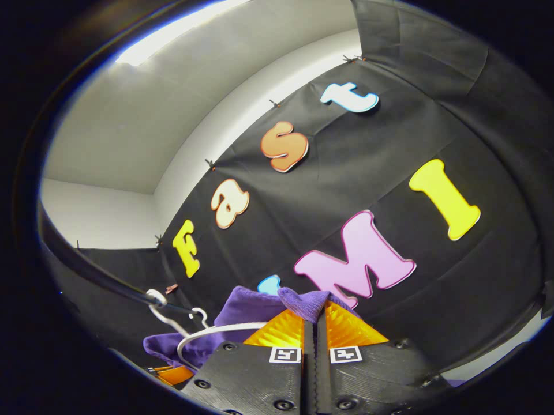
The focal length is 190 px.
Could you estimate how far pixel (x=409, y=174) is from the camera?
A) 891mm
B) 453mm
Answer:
B
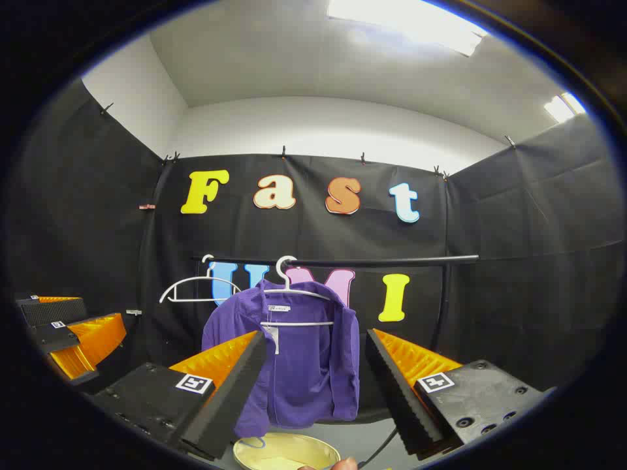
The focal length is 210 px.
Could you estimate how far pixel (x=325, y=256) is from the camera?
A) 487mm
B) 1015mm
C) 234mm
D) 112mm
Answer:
B
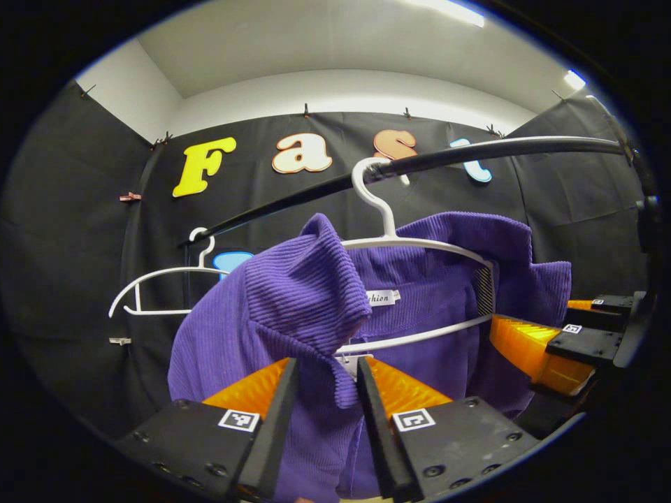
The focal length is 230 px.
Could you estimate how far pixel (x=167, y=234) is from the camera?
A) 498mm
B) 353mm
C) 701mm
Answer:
C
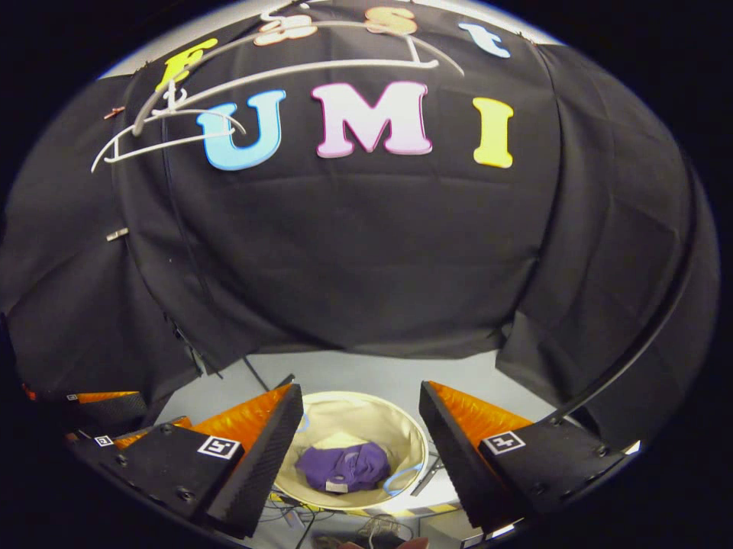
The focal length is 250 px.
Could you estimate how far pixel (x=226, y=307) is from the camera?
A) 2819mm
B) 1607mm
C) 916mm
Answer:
C
